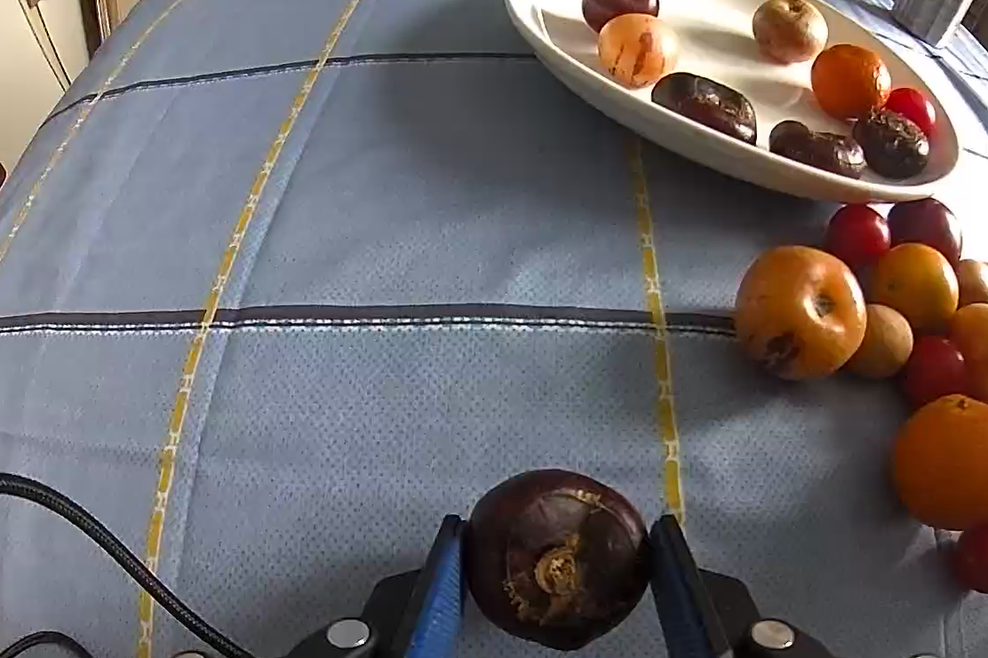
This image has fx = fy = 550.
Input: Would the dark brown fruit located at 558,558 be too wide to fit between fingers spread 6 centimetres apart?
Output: No.
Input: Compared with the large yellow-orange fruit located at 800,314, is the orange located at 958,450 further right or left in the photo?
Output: Right.
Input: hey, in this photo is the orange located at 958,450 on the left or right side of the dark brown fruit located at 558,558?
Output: Right.
